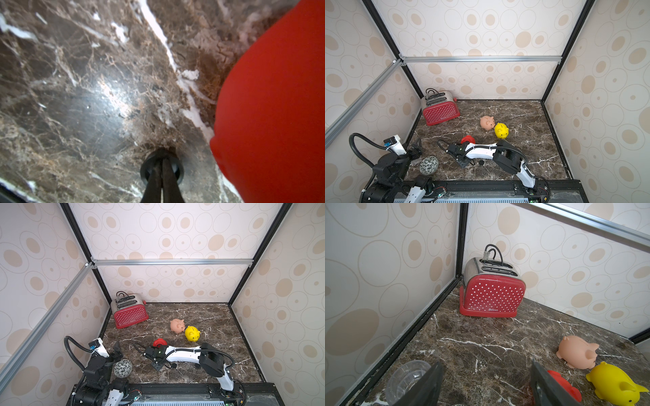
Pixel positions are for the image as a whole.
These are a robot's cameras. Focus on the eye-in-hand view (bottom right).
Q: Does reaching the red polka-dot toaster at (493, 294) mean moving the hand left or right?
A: right
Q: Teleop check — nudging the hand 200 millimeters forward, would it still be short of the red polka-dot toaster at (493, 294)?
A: Yes
